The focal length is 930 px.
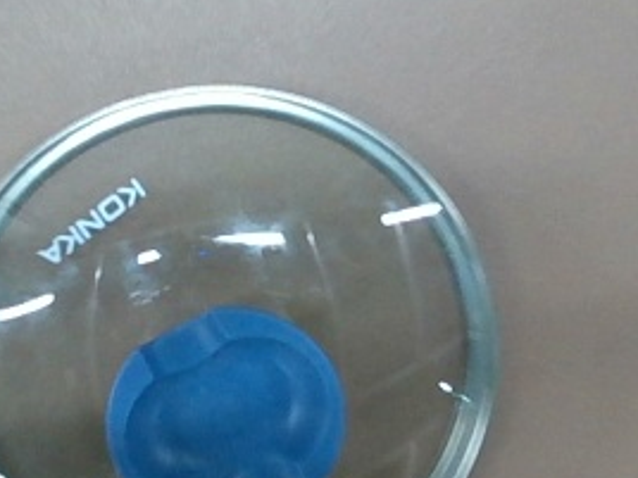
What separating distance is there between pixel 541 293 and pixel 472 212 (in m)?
0.035

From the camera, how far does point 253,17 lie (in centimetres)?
27.4

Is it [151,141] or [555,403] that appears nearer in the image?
[151,141]

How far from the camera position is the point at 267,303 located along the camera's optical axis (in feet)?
0.939

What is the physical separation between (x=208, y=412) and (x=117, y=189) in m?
0.077

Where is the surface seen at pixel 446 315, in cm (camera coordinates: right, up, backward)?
(4.0, -2.4, -29.3)

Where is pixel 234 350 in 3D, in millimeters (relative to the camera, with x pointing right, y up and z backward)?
(-22, -29, -239)

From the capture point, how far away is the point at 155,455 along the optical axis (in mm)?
237

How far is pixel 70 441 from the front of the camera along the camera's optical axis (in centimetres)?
28.5

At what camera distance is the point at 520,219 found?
0.294 metres

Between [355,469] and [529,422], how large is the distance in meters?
0.059

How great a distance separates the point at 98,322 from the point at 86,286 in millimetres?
12

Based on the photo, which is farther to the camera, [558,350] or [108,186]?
[558,350]

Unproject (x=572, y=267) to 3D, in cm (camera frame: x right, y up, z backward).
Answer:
(8.1, -0.9, -29.9)

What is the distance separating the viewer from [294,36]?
27.6cm

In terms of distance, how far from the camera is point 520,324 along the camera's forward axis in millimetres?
300

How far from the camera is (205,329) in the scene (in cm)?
24.0

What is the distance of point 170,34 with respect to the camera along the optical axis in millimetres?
272

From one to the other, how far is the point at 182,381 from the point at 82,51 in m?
0.104

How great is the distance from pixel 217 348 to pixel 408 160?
86 millimetres
